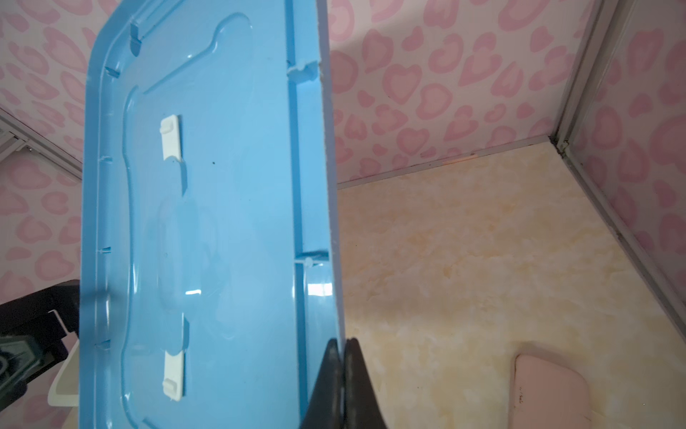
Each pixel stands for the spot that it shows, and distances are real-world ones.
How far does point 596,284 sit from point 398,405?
0.32 m

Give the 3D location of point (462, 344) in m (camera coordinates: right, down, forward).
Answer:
(0.180, 0.180, 0.357)

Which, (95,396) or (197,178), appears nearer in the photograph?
(197,178)

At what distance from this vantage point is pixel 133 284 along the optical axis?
192 mm

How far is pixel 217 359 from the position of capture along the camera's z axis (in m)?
0.14

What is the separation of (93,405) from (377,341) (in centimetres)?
33.3

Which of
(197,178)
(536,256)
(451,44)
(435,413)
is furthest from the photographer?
(451,44)

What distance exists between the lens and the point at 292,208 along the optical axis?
0.357 ft

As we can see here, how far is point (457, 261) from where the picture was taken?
42.4cm

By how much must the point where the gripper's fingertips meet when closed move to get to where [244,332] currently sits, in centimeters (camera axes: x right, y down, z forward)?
(-5.1, 0.9, 3.6)

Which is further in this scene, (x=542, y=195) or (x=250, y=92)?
(x=542, y=195)

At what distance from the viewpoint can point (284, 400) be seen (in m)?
0.12

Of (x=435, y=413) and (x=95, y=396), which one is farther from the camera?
(x=435, y=413)

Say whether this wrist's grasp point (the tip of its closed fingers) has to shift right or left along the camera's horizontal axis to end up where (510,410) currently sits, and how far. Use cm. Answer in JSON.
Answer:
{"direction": "right", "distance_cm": 20.5}

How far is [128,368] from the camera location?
0.622ft

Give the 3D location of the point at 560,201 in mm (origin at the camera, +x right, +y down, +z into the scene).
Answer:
(380, -22, 416)

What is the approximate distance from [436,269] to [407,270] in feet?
0.17

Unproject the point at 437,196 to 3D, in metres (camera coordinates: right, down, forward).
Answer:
(0.206, -0.038, 0.512)

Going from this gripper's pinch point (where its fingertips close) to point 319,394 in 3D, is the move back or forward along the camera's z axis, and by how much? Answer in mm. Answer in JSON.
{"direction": "back", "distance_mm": 28}

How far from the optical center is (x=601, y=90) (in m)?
0.41

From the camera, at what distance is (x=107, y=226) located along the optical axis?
210 mm

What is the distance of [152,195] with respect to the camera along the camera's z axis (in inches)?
7.19

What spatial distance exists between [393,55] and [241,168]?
41.0 cm

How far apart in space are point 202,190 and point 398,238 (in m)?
0.40

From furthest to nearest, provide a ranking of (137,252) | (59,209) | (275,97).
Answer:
(59,209), (137,252), (275,97)

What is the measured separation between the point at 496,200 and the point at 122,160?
1.797 ft

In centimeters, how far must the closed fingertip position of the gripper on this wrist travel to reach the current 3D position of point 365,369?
2.1
